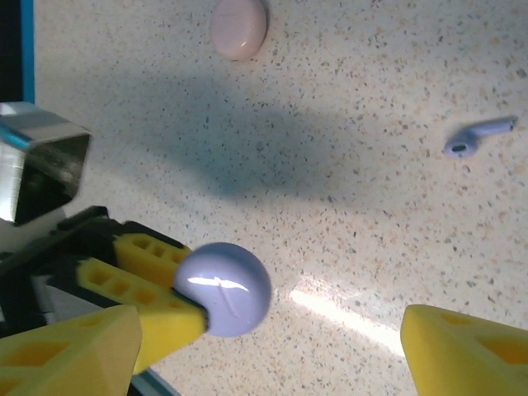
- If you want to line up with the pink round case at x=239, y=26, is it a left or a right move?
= left
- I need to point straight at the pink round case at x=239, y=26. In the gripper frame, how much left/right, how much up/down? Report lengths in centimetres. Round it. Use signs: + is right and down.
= (-2, -8)
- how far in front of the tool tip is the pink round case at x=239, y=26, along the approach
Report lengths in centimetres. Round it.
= 20
